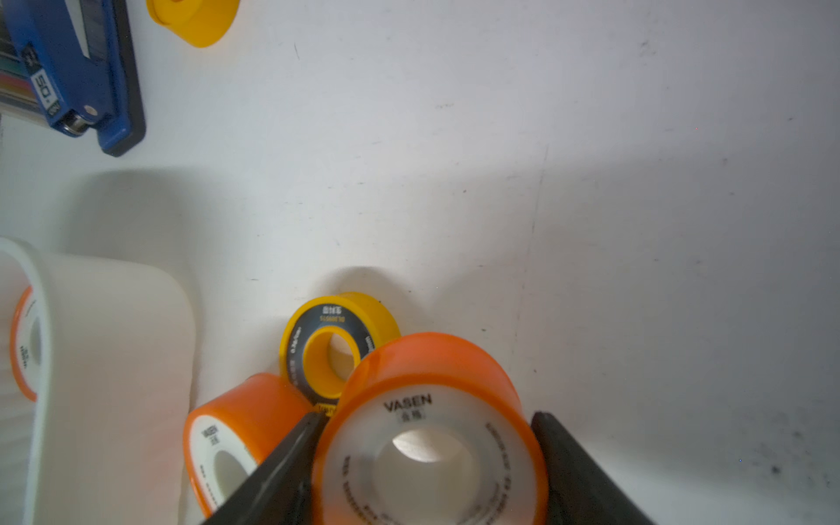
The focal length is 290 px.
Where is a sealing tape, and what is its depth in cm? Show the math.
Pixel: (400, 421)
Edge pixels: (325, 429), (530, 429)
Span in the image = 530 - 325 = 205 px
Physical span ~ 5.2 cm
Distance = focal length * physical span / span in the image = 290 * 5.2 / 205 = 7.4 cm
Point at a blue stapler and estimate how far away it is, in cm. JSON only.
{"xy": [85, 90], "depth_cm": 18.3}
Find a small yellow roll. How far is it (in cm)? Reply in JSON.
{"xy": [199, 20], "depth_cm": 17.7}
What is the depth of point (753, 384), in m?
0.10
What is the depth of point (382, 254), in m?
0.14
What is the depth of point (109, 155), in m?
0.21
